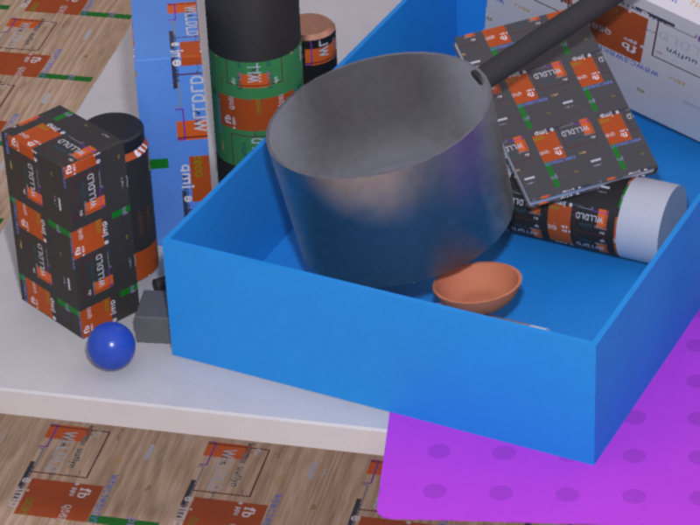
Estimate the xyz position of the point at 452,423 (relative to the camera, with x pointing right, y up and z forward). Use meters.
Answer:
(0.087, -0.136, 2.249)

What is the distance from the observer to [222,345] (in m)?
2.33

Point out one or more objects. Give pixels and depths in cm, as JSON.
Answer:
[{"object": "bowl", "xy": [479, 286], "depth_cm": 233.5}, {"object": "pot", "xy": [395, 132], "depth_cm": 242.8}]

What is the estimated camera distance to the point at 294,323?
2.27 m

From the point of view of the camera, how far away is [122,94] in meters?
2.76

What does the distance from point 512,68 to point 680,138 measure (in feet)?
1.16

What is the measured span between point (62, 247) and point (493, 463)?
1.424 feet

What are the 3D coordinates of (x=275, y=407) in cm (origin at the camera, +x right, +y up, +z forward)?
(-6.4, -12.4, 228.9)

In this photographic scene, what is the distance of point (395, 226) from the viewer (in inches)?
88.76

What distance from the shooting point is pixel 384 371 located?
7.395 ft

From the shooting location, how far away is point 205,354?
7.678ft

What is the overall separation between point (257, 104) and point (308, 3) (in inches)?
16.81

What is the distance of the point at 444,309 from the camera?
86.16 inches

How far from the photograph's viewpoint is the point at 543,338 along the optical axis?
2157 millimetres

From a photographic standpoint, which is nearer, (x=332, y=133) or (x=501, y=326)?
(x=501, y=326)

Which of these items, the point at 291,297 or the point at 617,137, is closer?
the point at 291,297

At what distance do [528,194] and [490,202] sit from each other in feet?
0.37

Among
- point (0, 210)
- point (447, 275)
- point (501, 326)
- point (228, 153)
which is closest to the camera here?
point (501, 326)
